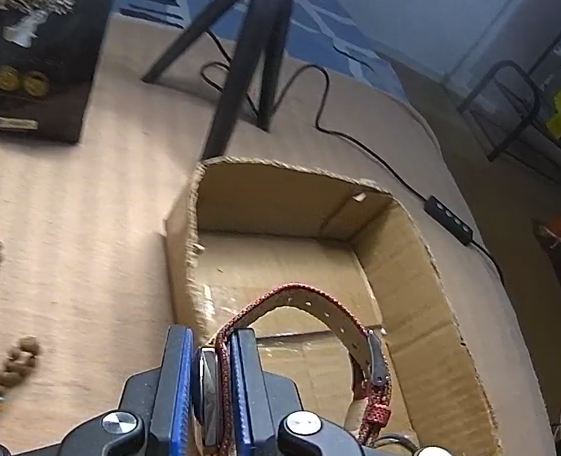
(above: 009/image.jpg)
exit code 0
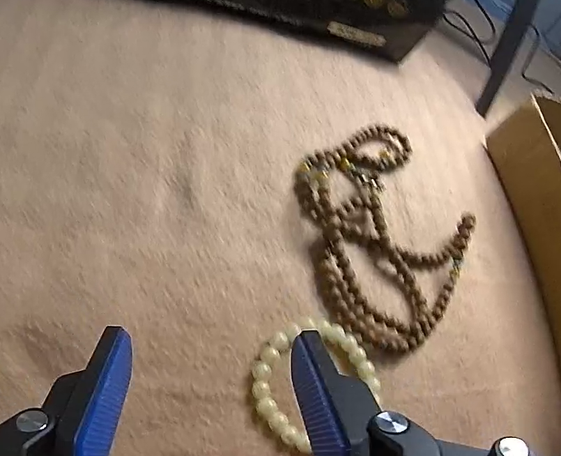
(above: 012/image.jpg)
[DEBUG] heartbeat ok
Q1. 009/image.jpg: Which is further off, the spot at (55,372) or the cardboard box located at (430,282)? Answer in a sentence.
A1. The cardboard box located at (430,282) lies farther out.

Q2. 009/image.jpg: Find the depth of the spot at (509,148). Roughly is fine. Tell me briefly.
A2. Depth: 75 inches.

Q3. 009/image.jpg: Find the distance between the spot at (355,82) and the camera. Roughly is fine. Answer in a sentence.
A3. The camera is 23 inches from the spot at (355,82).

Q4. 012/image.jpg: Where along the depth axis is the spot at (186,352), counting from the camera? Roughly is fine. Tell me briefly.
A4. Depth: 6 inches.

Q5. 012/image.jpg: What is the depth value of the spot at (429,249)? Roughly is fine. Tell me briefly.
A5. About 9 inches from the camera.

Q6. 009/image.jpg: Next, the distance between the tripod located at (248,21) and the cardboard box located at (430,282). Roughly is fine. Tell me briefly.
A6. Best guess: 9 inches.

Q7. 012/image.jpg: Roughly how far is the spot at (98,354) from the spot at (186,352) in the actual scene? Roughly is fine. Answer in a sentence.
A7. The distance is about 3 inches.

